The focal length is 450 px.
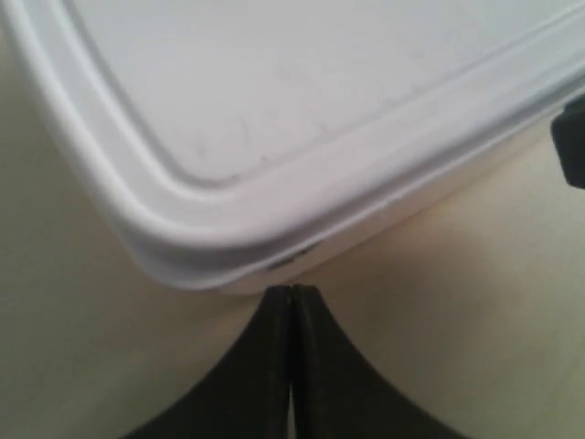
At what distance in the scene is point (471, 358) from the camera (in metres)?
0.132

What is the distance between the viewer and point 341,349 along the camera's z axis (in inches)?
3.33

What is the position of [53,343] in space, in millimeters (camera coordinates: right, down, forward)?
(-69, 42, 132)

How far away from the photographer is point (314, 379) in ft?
0.245

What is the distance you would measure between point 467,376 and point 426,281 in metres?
0.029

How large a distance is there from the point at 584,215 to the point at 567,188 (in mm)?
10

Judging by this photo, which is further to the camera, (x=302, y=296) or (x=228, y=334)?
(x=228, y=334)

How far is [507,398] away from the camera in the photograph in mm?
128

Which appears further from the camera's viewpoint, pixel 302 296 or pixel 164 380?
pixel 164 380

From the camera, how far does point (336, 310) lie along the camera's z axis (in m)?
0.139

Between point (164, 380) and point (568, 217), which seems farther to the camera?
point (568, 217)

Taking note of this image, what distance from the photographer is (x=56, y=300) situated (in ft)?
0.450

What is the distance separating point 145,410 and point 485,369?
9.7 cm

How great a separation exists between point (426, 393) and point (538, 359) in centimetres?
3.5

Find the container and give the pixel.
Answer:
[275,110]

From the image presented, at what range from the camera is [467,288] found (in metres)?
0.141

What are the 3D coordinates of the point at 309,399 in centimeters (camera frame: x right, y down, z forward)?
(0.3, 3.1, 7.1)

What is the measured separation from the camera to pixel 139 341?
0.133 metres
